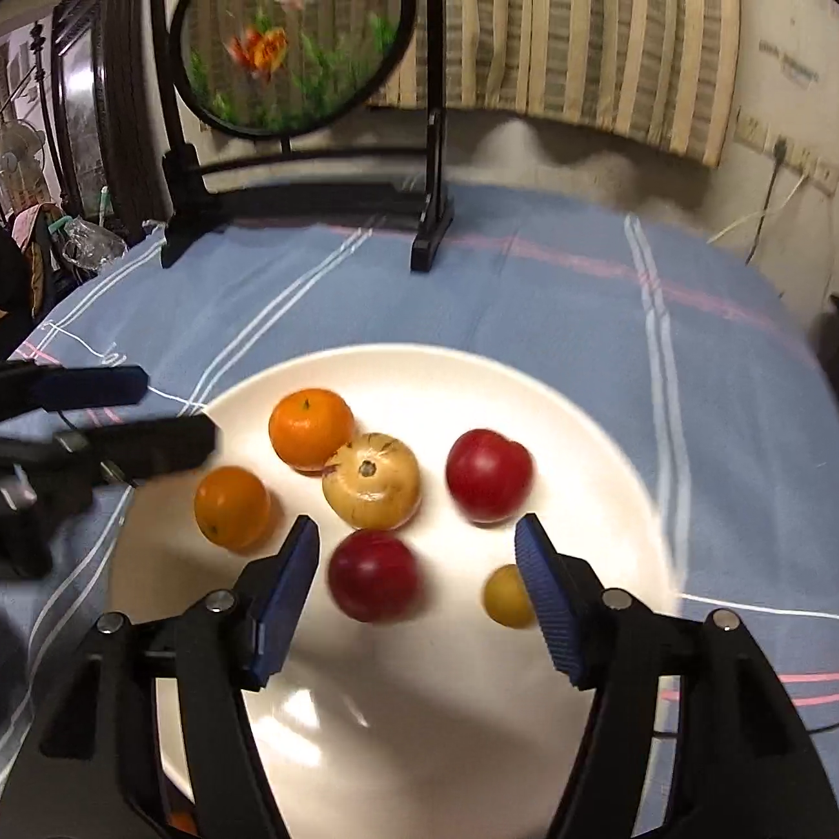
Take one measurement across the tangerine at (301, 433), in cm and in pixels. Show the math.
Real span ≈ 4.4 cm
Edge pixels: (278, 457), (339, 395)
Apparent span = √((339 - 278)² + (457 - 395)²) = 87 px
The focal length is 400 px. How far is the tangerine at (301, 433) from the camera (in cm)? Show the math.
Distance from the camera = focal length · real span / apparent span = 400 · 4.4 / 87 = 20.2 cm
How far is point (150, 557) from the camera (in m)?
0.155
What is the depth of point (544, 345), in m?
0.267
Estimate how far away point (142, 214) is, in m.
1.108
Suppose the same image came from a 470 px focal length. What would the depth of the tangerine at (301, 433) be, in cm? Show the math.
Distance from the camera = focal length · real span / apparent span = 470 · 4.4 / 87 = 23.8 cm
